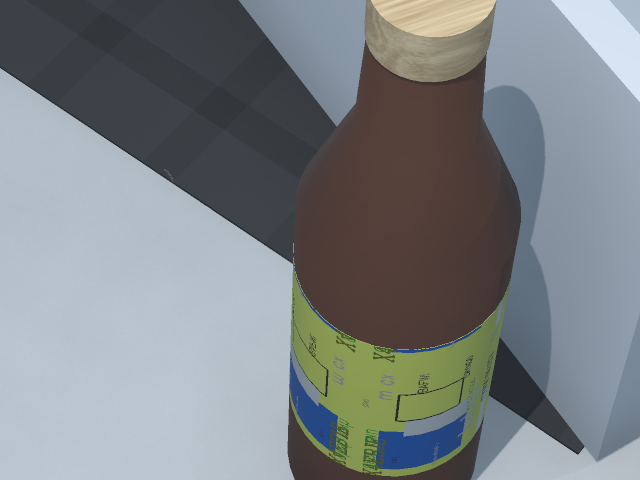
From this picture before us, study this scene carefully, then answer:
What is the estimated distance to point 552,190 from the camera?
637 millimetres

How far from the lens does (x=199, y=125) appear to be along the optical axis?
0.767 meters

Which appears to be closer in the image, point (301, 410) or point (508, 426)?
point (301, 410)

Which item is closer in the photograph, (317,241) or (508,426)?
(317,241)

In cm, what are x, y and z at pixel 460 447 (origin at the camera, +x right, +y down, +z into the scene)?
(4.2, 6.1, 65.6)

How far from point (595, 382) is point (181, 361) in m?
0.136

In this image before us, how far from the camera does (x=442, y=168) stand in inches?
21.46

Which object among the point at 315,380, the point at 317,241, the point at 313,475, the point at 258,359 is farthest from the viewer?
the point at 258,359

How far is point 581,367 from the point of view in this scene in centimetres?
67.8

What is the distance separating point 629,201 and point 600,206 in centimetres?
1.8

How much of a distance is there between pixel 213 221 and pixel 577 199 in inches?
6.43

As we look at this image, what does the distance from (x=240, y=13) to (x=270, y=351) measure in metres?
0.139

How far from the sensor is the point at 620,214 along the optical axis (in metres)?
0.606

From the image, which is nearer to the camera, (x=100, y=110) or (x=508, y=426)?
(x=508, y=426)

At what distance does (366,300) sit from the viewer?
0.573m

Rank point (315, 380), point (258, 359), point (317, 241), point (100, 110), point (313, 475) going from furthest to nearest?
point (100, 110), point (258, 359), point (313, 475), point (315, 380), point (317, 241)

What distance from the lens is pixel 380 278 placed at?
567 millimetres

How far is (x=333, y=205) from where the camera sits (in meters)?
0.565

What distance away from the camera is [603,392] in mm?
672

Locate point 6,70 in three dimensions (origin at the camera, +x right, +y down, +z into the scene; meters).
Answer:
(-0.110, -0.059, 0.778)

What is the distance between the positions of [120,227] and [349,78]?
0.092 metres

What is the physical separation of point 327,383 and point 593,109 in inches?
4.23

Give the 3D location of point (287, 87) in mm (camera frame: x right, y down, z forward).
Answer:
(-11, -53, 777)
